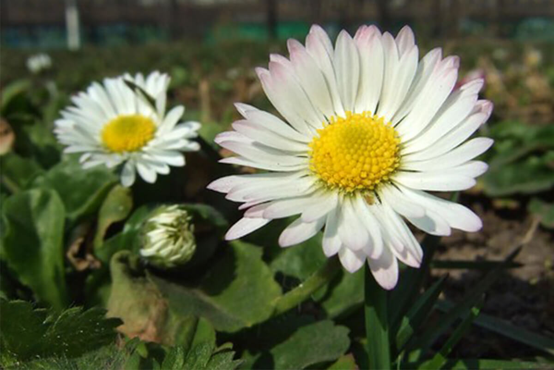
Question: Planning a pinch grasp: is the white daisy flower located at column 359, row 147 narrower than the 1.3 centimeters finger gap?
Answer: No.

